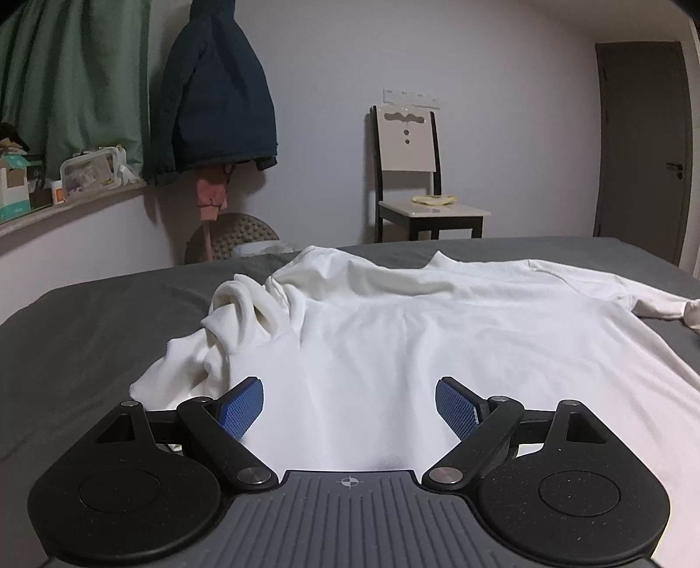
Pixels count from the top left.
Taking depth into account, pixel column 484, row 111 and pixel column 409, row 64 are 1.8 ft apart.
A string stretched from the chair at pixel column 408, row 154 to the grey-sheeted bed at pixel column 88, row 315 would measure 5.4 ft.
The camera depth at the grey-sheeted bed at pixel column 88, row 315 is 1.1 ft.
The image puts pixel column 455, row 60 at a depth of 4.8 ft.
In this image, the depth of the chair at pixel column 408, row 154 is roughly 5.2 ft.
Relative to the camera, pixel column 409, row 64 sits at a depth of 4.7 ft.
Measured from the camera, the closer of pixel column 222, row 42 and pixel column 484, row 111 is pixel column 222, row 42.
